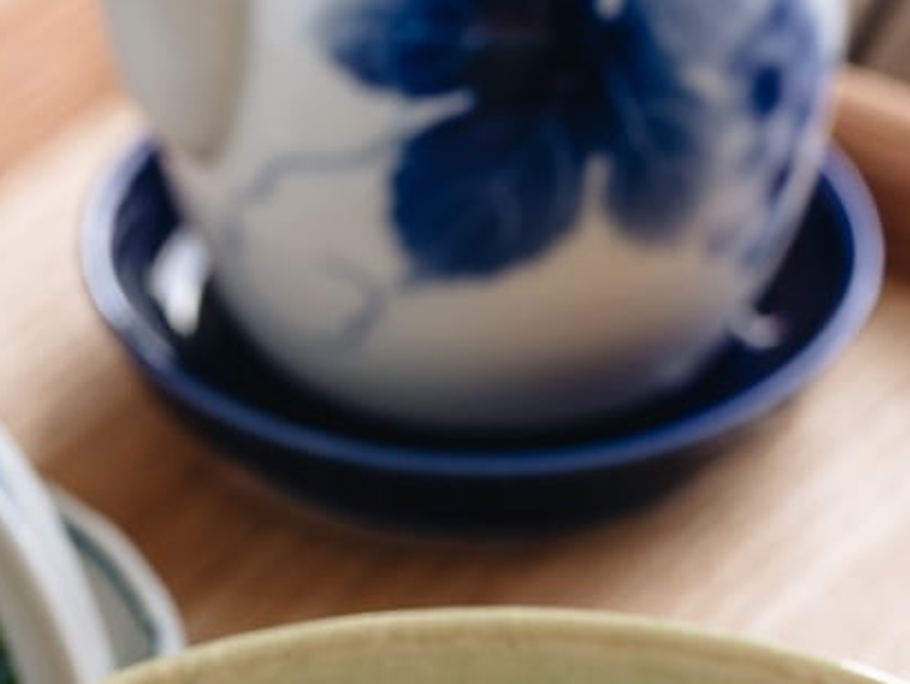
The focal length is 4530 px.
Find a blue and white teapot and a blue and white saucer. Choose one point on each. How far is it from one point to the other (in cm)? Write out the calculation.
Blue and white teapot: pixel (473, 1), depth ~ 46.4 cm
Blue and white saucer: pixel (458, 469), depth ~ 47.8 cm
Difference across the image ~ 4.7 cm
Depth difference = 47.8 - 46.4 = 1.4 cm
Distance = sqrt(difference across the image**2 + depth difference**2) = sqrt(4.7**2 + 1.4**2) = 4.9 cm
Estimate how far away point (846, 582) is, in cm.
48.5
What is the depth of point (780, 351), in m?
0.51
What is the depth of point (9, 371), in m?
0.52
